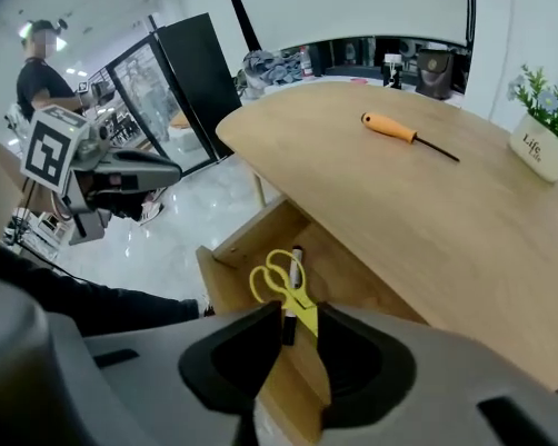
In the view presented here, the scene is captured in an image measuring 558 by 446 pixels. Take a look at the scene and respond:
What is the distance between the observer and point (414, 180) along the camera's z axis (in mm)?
154

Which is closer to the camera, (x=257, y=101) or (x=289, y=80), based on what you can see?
(x=257, y=101)

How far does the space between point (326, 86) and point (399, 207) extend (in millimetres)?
576

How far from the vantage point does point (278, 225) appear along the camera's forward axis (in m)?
0.281

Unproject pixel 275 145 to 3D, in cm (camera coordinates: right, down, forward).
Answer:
(-0.9, -14.0, 28.6)

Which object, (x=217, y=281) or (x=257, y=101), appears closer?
(x=217, y=281)

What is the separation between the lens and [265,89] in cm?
109.7

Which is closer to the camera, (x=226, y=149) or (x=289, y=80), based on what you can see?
(x=289, y=80)

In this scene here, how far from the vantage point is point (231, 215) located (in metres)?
0.914

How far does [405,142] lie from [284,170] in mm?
190

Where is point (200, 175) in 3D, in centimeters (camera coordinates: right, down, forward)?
(-65.0, -38.9, 130.8)

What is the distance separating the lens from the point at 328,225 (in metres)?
0.158

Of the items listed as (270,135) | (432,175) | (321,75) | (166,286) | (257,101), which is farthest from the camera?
(321,75)

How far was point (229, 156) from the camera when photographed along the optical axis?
133.5cm

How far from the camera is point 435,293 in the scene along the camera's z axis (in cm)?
9.1

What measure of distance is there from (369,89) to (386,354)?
600 mm

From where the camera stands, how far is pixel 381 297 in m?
0.191

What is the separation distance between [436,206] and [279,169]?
203mm

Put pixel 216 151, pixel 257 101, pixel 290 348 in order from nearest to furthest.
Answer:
pixel 290 348, pixel 257 101, pixel 216 151

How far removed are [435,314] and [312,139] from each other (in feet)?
0.928

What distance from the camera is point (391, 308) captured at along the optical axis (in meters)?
0.177

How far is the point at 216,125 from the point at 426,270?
143.9 centimetres

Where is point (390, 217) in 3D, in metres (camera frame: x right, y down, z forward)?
(0.108, -0.005, 0.141)
